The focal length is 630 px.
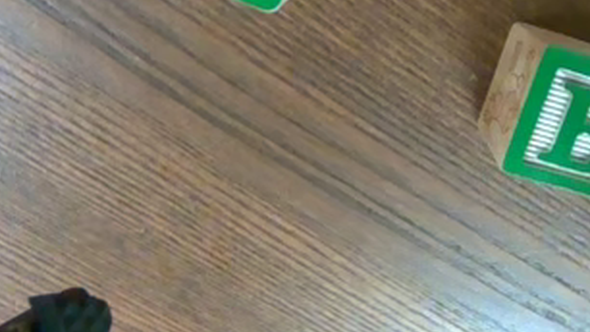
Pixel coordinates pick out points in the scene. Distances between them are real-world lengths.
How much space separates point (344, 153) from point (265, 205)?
26 mm

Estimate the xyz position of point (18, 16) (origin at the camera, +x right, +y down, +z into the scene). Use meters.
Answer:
(-0.066, -0.037, 0.164)

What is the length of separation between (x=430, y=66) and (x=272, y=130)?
1.74 inches

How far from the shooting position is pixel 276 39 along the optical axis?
15.8cm

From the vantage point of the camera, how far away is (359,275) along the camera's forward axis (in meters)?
0.18

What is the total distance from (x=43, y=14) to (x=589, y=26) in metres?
0.14

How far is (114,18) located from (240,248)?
68 millimetres

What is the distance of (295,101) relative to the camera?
0.16 metres

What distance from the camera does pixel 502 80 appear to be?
14.4cm

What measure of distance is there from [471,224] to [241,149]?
2.57 inches

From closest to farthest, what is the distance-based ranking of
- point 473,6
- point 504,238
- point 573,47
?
1. point 573,47
2. point 473,6
3. point 504,238

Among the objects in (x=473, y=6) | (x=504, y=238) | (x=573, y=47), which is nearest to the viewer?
(x=573, y=47)

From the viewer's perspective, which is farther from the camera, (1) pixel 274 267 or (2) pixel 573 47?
(1) pixel 274 267

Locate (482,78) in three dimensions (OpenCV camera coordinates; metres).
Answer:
(0.048, -0.022, 0.155)

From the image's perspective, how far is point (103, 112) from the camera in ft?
0.56

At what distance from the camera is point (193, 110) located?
16.7cm

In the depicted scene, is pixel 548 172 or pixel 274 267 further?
pixel 274 267

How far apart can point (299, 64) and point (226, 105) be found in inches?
0.85

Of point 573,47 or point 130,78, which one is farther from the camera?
point 130,78

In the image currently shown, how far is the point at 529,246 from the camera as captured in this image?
0.560ft

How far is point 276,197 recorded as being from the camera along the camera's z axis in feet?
0.57

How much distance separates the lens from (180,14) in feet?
0.52

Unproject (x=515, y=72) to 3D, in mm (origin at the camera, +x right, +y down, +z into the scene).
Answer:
(50, -21, 135)
